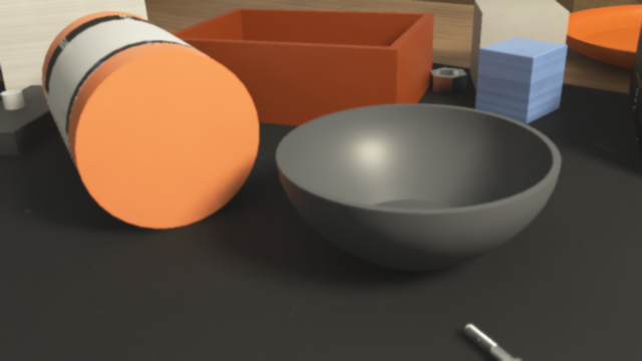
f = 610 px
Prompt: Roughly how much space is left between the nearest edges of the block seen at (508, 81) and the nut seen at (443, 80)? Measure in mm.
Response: 24 millimeters.

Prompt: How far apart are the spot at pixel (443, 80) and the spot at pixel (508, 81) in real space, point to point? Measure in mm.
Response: 52 millimeters.

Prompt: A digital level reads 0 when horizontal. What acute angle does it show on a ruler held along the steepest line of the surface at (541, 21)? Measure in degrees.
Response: 90°.

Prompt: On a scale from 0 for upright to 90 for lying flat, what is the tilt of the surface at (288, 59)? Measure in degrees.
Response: 0°.

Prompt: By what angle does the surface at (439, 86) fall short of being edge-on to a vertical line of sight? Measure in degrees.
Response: 0°.

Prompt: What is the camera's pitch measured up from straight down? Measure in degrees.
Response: 65°.

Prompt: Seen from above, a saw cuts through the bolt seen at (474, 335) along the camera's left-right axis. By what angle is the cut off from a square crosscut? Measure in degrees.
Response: 28°.

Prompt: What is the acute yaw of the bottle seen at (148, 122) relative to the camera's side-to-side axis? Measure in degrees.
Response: 61°.

